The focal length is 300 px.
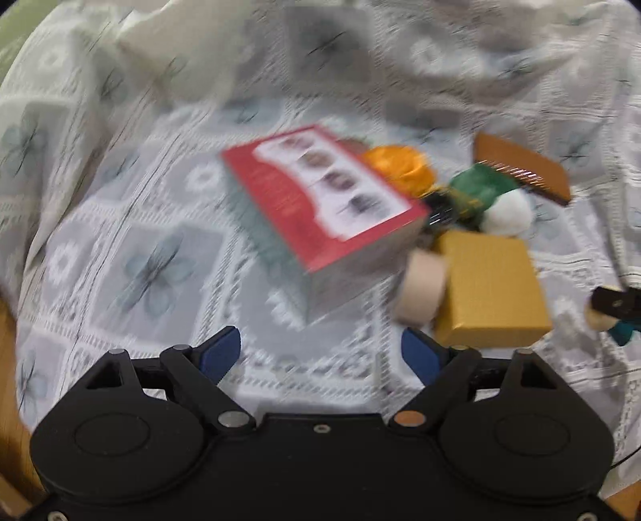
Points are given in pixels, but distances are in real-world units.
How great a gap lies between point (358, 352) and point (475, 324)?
8.5 centimetres

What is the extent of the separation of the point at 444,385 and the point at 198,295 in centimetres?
19.9

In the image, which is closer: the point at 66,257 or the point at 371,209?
the point at 371,209

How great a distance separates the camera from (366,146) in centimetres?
35.8

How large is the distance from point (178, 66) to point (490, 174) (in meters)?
0.436

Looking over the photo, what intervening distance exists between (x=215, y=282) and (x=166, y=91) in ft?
1.176

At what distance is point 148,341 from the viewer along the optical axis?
0.641ft

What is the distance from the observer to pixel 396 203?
20.5 centimetres

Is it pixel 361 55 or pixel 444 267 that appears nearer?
pixel 444 267

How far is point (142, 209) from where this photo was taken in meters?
0.267

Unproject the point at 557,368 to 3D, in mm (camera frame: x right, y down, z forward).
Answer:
(202, 91, 186)

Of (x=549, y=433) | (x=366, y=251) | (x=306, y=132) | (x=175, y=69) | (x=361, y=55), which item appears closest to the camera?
(x=549, y=433)

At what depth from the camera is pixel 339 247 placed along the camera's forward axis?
0.584 feet

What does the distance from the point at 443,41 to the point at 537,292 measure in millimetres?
315

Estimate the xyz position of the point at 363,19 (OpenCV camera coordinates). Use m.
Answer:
(0.049, -0.292, 0.268)

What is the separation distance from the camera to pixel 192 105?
39.7 centimetres

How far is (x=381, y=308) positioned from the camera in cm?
22.6

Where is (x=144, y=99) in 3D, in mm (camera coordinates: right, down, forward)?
(-276, -252, 353)

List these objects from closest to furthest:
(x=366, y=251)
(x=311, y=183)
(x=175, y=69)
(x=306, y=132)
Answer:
1. (x=366, y=251)
2. (x=311, y=183)
3. (x=306, y=132)
4. (x=175, y=69)

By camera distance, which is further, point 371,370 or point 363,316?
point 363,316

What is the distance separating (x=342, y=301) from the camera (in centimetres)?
22.1

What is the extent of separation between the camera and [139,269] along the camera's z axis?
0.229 meters

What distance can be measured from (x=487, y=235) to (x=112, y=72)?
0.514 metres
